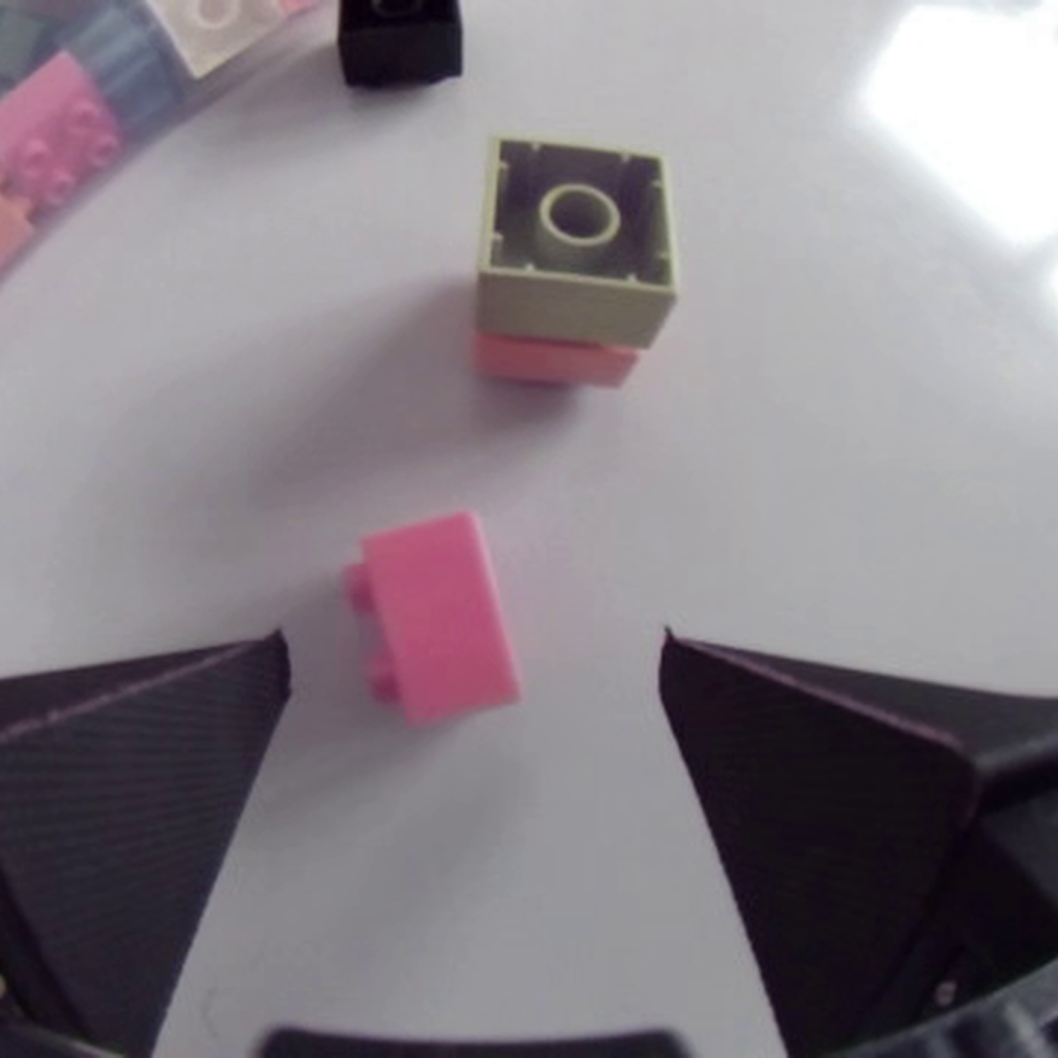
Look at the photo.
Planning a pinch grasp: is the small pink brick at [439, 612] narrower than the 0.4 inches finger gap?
Nope.
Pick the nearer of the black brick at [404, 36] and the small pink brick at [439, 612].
small pink brick
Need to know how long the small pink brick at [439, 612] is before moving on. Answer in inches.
1.2
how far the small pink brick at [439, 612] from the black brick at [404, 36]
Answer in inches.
5.4
